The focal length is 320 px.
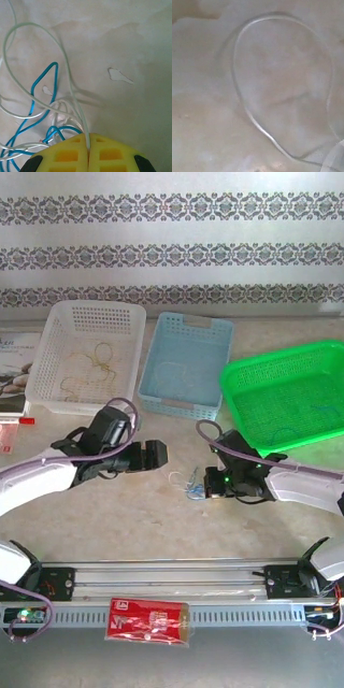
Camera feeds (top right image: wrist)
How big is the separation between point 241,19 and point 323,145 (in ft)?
0.298

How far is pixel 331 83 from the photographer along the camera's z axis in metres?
0.192

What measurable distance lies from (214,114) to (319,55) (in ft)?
0.233

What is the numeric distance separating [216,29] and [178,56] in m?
0.023

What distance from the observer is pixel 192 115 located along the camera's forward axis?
15.3 cm

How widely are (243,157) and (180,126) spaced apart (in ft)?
0.123

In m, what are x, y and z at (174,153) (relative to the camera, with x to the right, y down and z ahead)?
(-0.037, 0.030, 0.151)

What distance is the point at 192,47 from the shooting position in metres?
0.150

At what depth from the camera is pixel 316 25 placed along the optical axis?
0.183m

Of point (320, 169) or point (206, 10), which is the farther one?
point (320, 169)

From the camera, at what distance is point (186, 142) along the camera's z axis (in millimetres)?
153

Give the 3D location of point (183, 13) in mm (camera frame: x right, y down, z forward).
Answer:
(-34, -33, 146)

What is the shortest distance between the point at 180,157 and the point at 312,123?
77mm

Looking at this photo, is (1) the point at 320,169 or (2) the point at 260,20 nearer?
(2) the point at 260,20

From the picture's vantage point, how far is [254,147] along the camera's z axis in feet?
0.559

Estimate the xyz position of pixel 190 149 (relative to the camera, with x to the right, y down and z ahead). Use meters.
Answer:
(-0.031, 0.029, 0.154)

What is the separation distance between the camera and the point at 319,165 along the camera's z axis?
0.633 ft

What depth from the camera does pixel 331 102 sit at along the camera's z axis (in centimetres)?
19.4

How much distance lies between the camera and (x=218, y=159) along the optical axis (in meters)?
0.161
